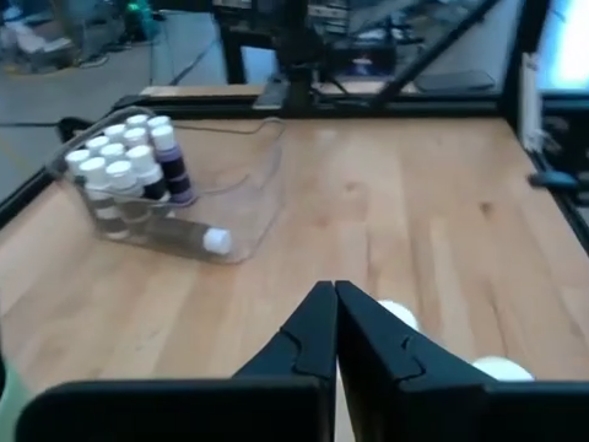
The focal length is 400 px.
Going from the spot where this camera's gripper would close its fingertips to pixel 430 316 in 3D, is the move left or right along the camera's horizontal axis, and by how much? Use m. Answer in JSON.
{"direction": "right", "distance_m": 0.122}

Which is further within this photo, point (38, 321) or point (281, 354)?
point (38, 321)

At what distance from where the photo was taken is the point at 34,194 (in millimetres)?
597

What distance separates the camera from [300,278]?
17.13 inches

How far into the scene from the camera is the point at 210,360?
14.19 inches

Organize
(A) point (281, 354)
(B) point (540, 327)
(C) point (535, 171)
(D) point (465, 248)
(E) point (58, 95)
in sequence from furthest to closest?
(E) point (58, 95) → (C) point (535, 171) → (D) point (465, 248) → (B) point (540, 327) → (A) point (281, 354)

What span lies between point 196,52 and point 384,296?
4159 mm

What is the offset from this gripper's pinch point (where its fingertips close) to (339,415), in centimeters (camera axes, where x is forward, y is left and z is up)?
(20.3, -2.5, -13.4)

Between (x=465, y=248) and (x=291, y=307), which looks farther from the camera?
(x=465, y=248)

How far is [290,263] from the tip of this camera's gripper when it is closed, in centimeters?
34.8

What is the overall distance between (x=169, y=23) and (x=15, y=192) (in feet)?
16.761

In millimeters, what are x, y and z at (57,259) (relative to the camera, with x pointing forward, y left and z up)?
(481, 290, -47)

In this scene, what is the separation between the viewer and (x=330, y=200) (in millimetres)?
550

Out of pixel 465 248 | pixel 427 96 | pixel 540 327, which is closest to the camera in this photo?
pixel 540 327

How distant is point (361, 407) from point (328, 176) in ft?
1.751

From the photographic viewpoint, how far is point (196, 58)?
3.831 m

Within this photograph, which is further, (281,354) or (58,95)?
(58,95)

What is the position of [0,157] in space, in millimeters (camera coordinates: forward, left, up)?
(2501, 1867, 401)

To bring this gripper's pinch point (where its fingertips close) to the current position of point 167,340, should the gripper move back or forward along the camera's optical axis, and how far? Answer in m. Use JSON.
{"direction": "forward", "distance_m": 0.270}

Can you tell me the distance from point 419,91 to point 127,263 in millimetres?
610

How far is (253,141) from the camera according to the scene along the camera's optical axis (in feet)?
2.305

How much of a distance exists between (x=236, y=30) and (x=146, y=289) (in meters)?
0.905

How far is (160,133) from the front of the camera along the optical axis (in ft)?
1.615

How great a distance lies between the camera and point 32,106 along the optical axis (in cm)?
317.7

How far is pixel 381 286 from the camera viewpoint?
0.419 meters

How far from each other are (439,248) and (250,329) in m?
0.236

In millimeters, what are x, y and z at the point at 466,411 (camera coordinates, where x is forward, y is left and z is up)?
(39, -17, -19)
